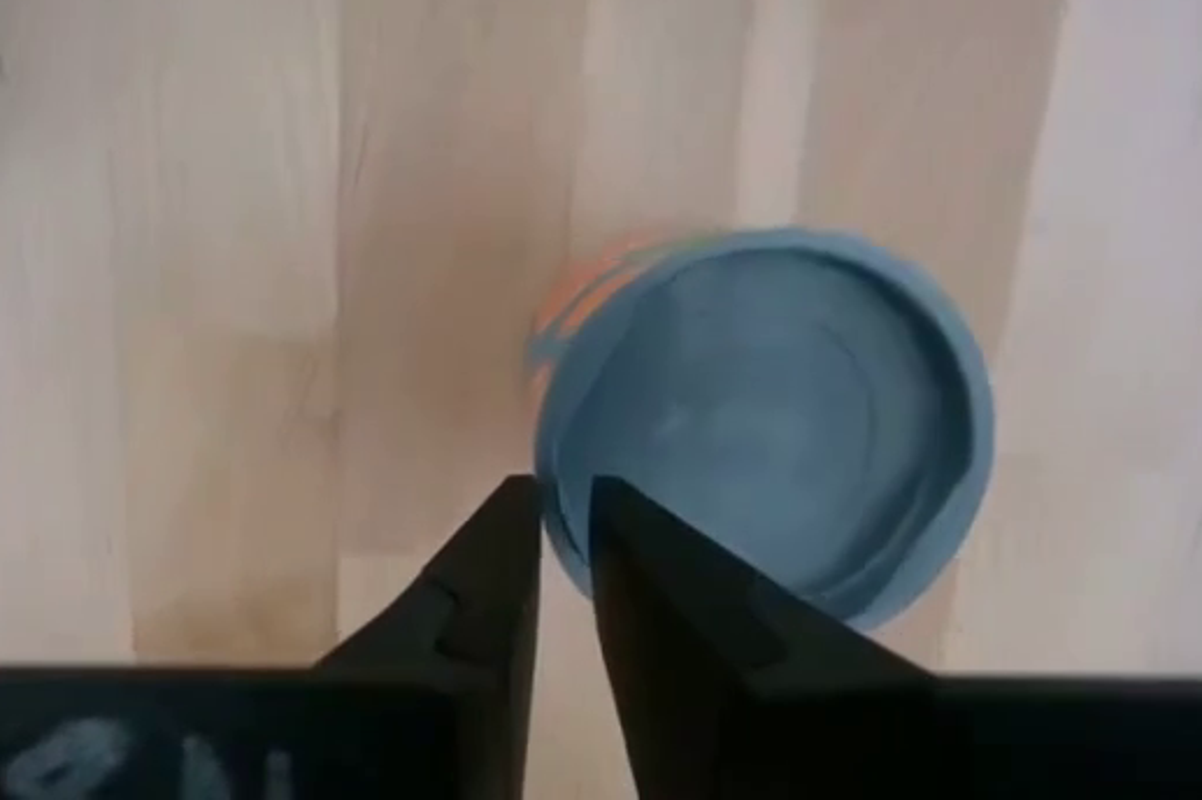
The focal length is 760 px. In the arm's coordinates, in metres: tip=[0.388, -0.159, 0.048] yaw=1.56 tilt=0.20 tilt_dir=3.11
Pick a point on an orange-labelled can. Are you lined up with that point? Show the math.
Orange-labelled can: at (768, 429)
Spot straight below the gripper: (542, 429)
Error right in the image: about 0.035 m
Error up in the image: about 0.008 m
Image right, in the arm's axes = (cos(yaw), sin(yaw)) = (cos(1.56), sin(1.56)) = (0.011, 1.000)
Image up, in the arm's axes = (-sin(yaw), cos(yaw)) = (-1.000, 0.011)
Move = error right * image right + error up * image up = 0.035 * (0.011, 1.000) + 0.008 * (-1.000, 0.011) = (-0.008, 0.035) m
Goal = tip + move = (0.388, -0.159) + (-0.008, 0.035) = (0.380, -0.124) m
Length of the move = sqrt((-0.008)^2 + 0.035^2) = 0.036 m
Lined up (within 0.02 m)? 0.036 >= 0.02, so no
